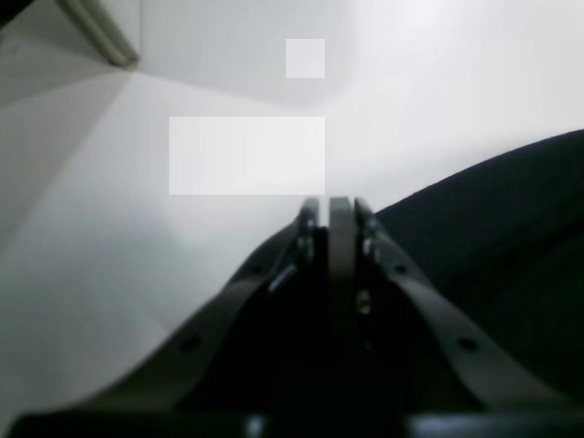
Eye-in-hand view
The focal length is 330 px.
How far do you reckon point (135, 34) is from point (199, 239)? (Unit: m)
Around 0.203 m.

what depth is point (452, 336) at
(Unit: m)
Point (452, 336) sits about 0.059 m away.

Can you tell if point (199, 239) is closer to the camera than point (236, 294)? Yes or no?
no

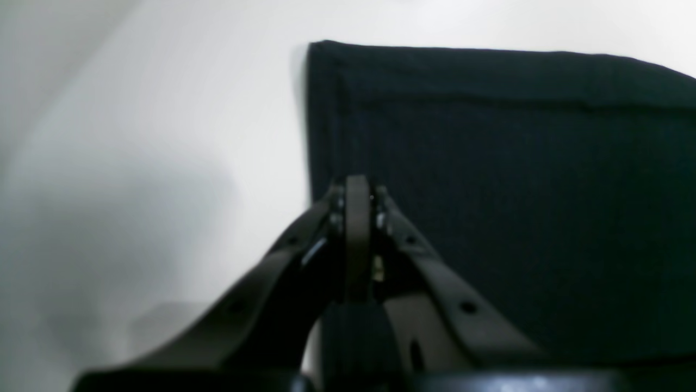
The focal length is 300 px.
How far do you reckon point (321, 186) is from point (544, 68)? (Unit: m)
Around 0.181 m.

what depth is point (321, 186) at
(Unit: m)
Point (321, 186) sits about 0.197 m away.

Can you tell if point (673, 22) is closer to the camera than point (178, 318)? Yes or no?
no

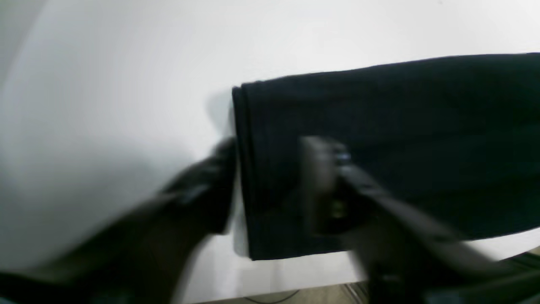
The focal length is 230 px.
How far do you reckon point (123, 22) is from point (406, 35)? (Unit: m)
Around 0.282 m.

what depth is point (406, 35) at
(Unit: m)
Point (406, 35) sits about 0.210 m away.

Can you tell if point (52, 217) is closer to the camera than point (250, 183)? Yes or no?
no

